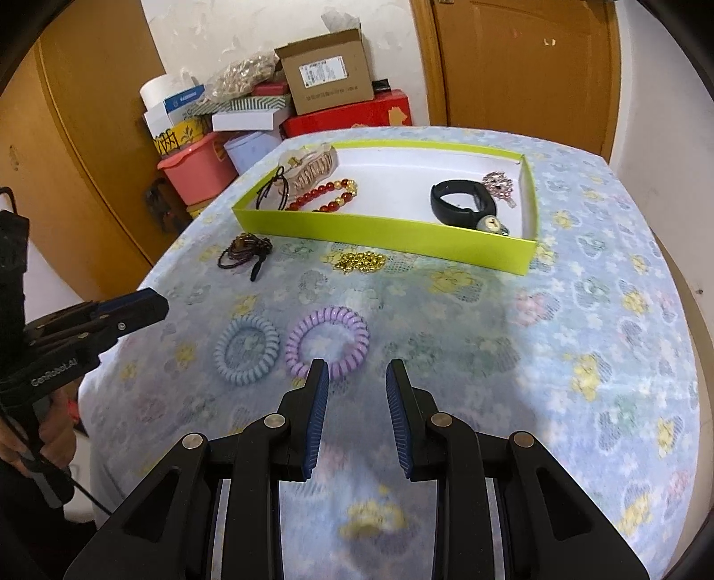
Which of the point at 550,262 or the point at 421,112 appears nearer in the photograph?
the point at 550,262

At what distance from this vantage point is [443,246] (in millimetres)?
184

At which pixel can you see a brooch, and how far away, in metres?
(500, 185), 0.228 metres

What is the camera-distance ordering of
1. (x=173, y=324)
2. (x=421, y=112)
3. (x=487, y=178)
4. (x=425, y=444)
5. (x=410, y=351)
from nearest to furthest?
(x=425, y=444), (x=410, y=351), (x=173, y=324), (x=487, y=178), (x=421, y=112)

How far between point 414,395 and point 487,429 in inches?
2.51

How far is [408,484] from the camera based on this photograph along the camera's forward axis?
111 millimetres

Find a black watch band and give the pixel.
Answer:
[455,214]

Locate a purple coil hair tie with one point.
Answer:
[330, 315]

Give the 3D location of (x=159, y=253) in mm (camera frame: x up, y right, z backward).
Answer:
(157, -663, -749)

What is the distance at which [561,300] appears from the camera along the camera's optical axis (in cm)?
15.1

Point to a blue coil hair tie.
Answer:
(246,378)

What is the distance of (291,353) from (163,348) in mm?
137

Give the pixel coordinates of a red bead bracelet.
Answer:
(321, 196)

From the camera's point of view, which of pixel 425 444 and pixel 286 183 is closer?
pixel 425 444

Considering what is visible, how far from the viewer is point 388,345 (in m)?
0.163

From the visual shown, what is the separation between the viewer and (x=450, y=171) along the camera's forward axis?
10.61 inches

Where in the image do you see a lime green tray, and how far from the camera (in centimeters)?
(379, 232), 20.0 centimeters

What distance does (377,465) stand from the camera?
12.1 cm

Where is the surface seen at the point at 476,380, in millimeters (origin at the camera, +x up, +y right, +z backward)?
(-45, 67, -136)

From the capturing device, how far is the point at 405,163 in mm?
291

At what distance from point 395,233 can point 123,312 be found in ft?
0.633

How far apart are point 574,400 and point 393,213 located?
8.16 inches

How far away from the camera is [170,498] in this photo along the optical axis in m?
0.045
